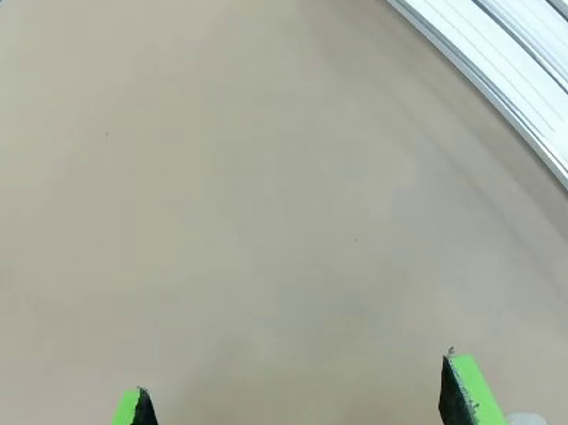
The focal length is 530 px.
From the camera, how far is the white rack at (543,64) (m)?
The camera is 0.230 m from the white rack at (543,64).
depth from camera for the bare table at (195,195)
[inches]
The camera is 10.3 in from the bare table at (195,195).
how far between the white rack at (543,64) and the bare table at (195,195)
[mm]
approx 186 mm
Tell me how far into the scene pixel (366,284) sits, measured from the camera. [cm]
It's about 24.3 cm away.
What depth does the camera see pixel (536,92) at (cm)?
Depth: 23.6 cm.
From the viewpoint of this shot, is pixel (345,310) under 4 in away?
Nope
